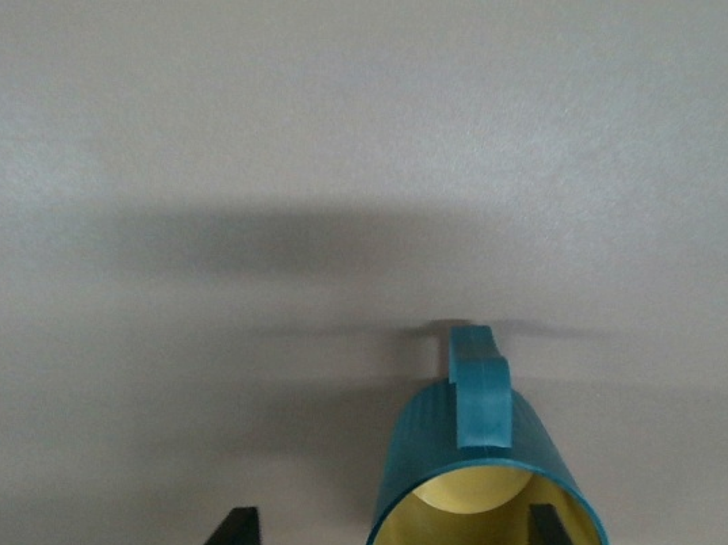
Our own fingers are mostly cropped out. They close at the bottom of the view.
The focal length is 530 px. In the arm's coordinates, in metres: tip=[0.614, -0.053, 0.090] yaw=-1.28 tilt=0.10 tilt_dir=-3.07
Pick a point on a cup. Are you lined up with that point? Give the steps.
Cup: pixel (454, 449)
Spot straight below the gripper: (397, 502)
Offset right in the image ≈ 0.019 m
Offset up in the image ≈ 0.017 m
Image right, in the arm's axes = (cos(yaw), sin(yaw)) = (cos(-1.28), sin(-1.28)) = (0.287, -0.958)
Image up, in the arm's axes = (-sin(yaw), cos(yaw)) = (0.958, 0.287)
Move = offset right × image right + offset up × image up = 0.019 × (0.287, -0.958) + 0.017 × (0.958, 0.287) = (0.022, -0.013) m
Target = tip + move = (0.614, -0.053) + (0.022, -0.013) = (0.636, -0.066) m
Distance to move = √(0.022² + (-0.013)²) = 0.026 m
Lined up (within 0.02 m)? 0.026 ≥ 0.02, so no
